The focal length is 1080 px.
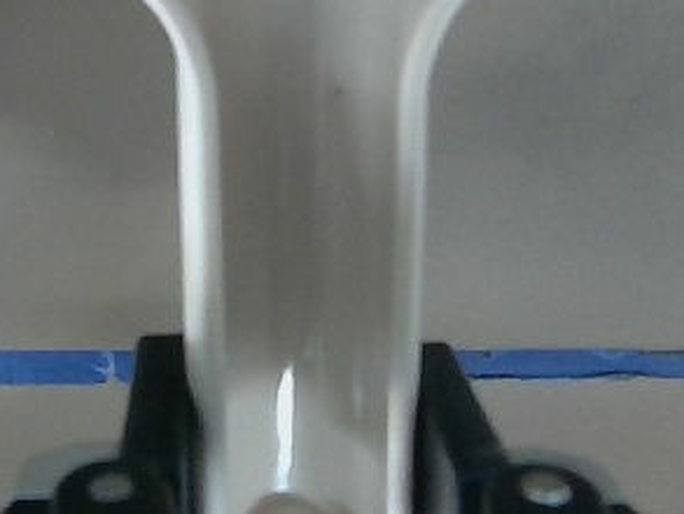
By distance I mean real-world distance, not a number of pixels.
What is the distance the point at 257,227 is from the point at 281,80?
20 millimetres

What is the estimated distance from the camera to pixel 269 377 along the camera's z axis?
149 millimetres

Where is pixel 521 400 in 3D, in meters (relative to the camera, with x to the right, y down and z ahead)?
(0.039, 0.032, 0.250)

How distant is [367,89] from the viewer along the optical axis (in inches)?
5.56

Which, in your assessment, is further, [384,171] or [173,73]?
[173,73]

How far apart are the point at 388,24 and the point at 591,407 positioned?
0.464ft

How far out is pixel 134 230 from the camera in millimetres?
209

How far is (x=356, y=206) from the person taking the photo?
145 millimetres

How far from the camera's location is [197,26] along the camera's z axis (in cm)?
13.7

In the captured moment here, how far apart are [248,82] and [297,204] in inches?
0.69

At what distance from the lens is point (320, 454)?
0.493ft

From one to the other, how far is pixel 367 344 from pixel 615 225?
0.103 metres

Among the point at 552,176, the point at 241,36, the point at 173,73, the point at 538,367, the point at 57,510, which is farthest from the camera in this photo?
the point at 538,367

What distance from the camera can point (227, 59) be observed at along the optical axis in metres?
0.140

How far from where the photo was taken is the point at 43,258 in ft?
0.684

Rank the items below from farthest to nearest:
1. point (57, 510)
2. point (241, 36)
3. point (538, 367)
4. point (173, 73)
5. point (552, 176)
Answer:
point (538, 367)
point (552, 176)
point (173, 73)
point (241, 36)
point (57, 510)

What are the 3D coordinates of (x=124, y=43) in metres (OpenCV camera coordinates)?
(-0.039, -0.039, 0.191)

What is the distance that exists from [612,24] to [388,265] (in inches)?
3.63

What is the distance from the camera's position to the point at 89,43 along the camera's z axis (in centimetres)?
18.9

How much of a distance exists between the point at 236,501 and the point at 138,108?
0.267ft

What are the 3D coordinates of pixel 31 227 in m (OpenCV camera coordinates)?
(-0.060, -0.005, 0.205)

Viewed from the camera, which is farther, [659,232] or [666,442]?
[666,442]

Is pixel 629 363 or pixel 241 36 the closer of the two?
pixel 241 36
